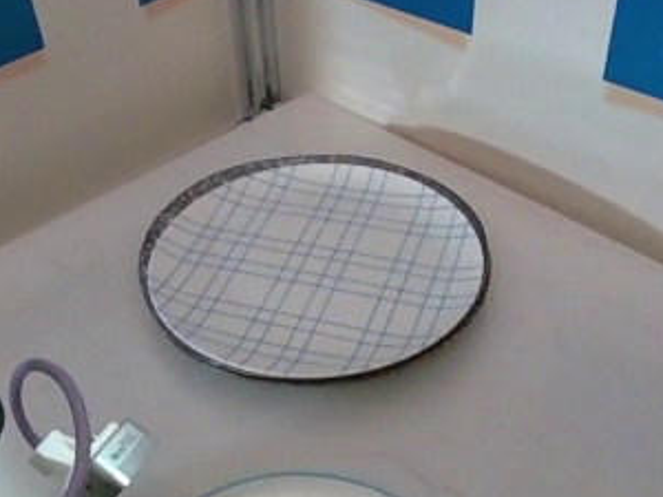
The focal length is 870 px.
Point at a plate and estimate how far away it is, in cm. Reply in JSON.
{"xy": [314, 266], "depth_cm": 67.3}
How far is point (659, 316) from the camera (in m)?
0.64
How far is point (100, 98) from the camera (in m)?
0.86
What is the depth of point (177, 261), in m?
0.69
